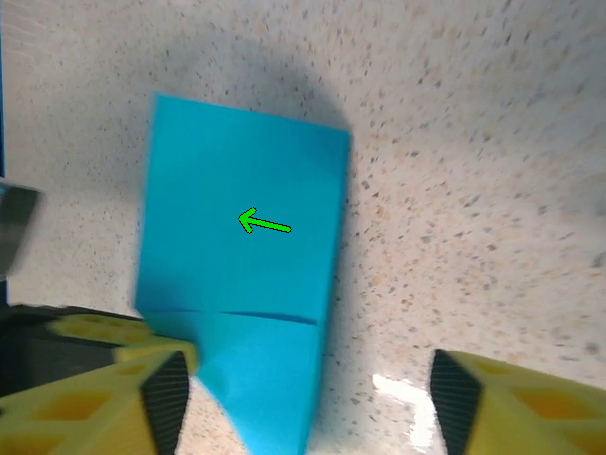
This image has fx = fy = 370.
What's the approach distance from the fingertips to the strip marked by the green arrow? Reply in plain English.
Counting only the direction the gripper points, the strip marked by the green arrow is ahead of the jaw tips by 10.0 cm.
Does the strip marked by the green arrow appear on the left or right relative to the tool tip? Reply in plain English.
Aligning the TCP with the strip marked by the green arrow requires a shift to the left.
